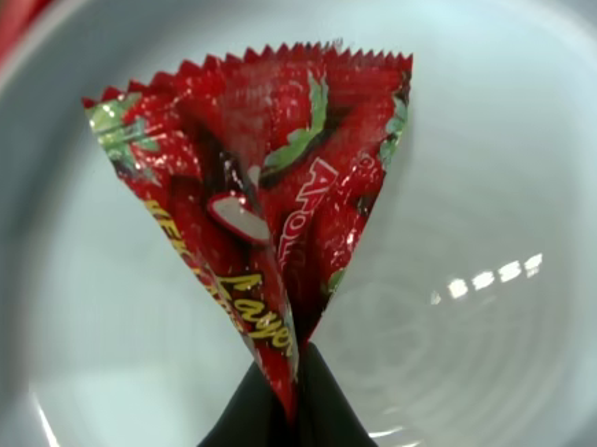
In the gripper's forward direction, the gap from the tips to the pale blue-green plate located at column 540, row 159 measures 1.2 in.
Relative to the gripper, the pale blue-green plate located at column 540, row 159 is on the right.
